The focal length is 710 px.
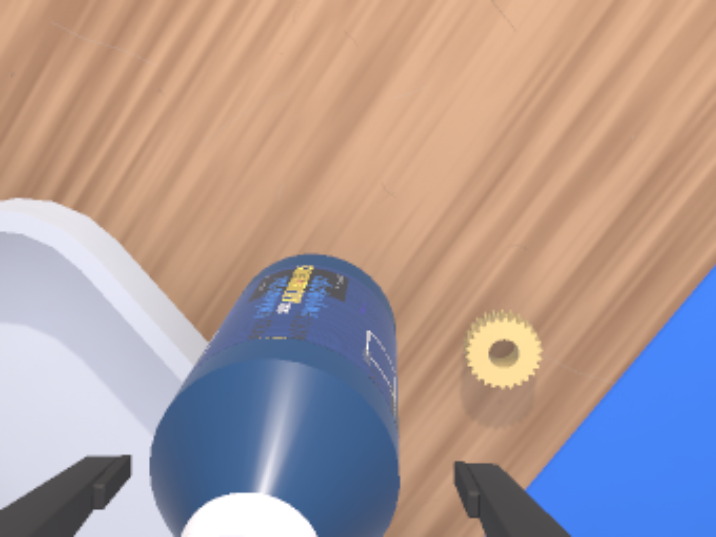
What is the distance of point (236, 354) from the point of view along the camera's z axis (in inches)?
6.94

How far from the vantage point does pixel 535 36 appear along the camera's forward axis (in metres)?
0.24

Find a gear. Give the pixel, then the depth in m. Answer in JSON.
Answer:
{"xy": [506, 365], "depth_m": 0.264}

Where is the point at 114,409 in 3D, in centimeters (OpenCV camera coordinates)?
(-9.5, 5.5, 28.1)

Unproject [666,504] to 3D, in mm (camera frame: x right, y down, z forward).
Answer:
(119, 91, 286)

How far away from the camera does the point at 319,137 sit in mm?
250

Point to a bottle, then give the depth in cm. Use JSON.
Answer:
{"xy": [279, 460], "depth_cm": 15.5}

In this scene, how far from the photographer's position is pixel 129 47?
9.61 inches

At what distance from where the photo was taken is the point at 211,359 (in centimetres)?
18.3

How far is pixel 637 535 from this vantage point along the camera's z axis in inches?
11.43

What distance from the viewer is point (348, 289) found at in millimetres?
234

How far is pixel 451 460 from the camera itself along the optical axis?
0.28 m
